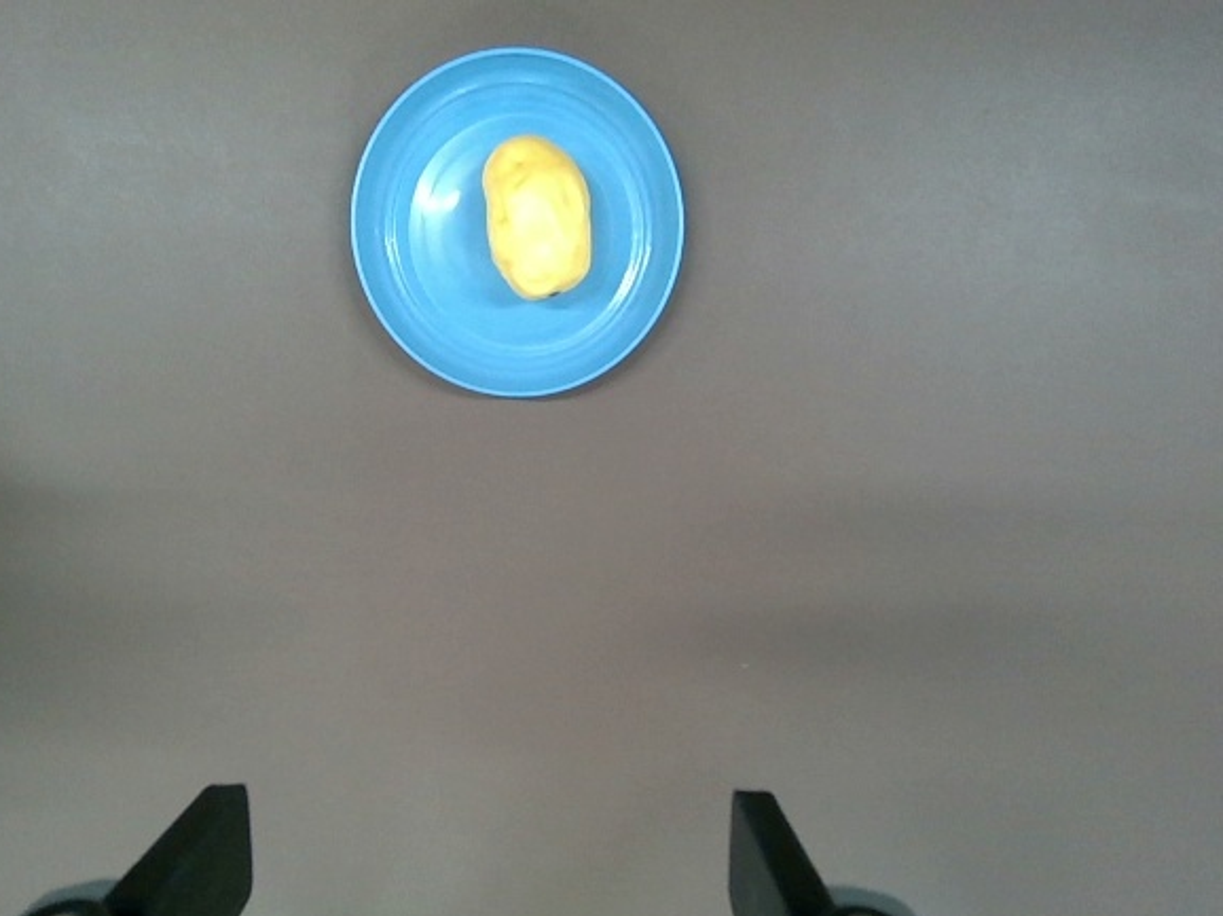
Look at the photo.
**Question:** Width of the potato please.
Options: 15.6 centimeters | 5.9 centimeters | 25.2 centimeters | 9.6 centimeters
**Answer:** 5.9 centimeters

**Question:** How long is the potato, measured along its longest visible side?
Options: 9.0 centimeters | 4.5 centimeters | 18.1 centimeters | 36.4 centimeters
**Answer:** 9.0 centimeters

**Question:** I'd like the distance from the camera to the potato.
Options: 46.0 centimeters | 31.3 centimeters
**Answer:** 46.0 centimeters

